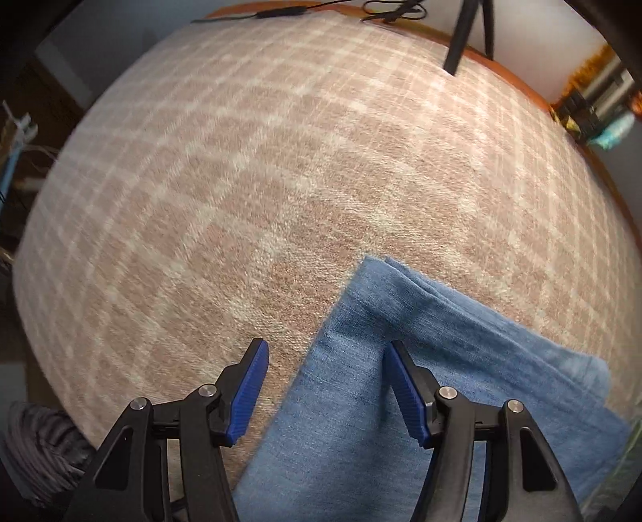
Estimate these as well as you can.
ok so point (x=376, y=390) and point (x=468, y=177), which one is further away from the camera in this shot point (x=468, y=177)
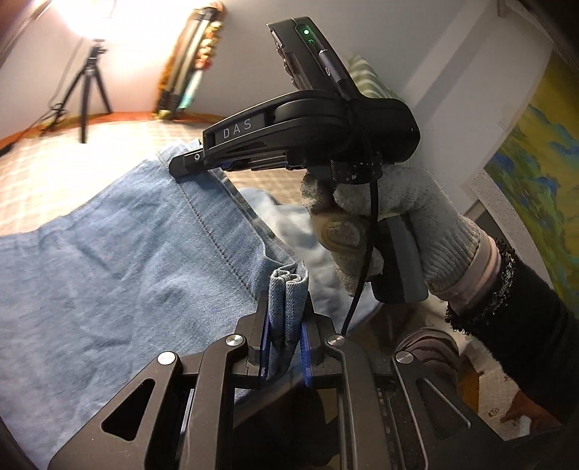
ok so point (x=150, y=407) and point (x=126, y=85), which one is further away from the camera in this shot point (x=126, y=85)
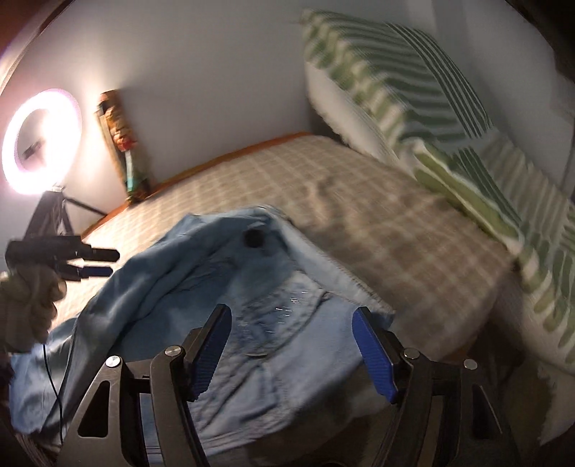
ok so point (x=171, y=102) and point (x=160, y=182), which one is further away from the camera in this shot point (x=160, y=182)
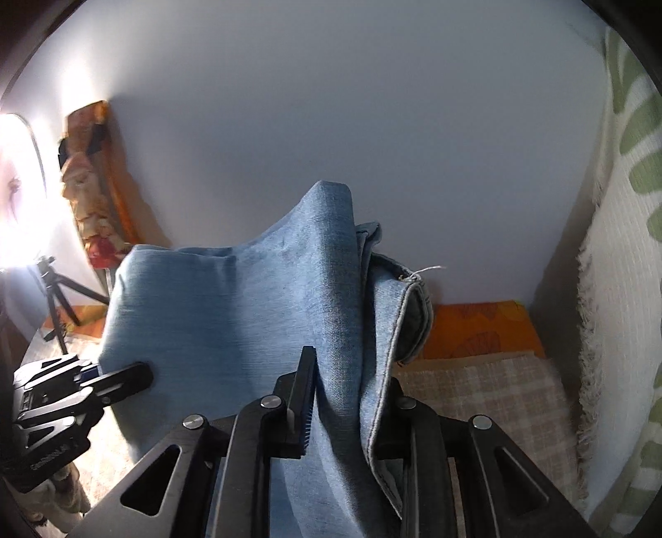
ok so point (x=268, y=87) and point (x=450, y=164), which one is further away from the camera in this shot point (x=450, y=164)
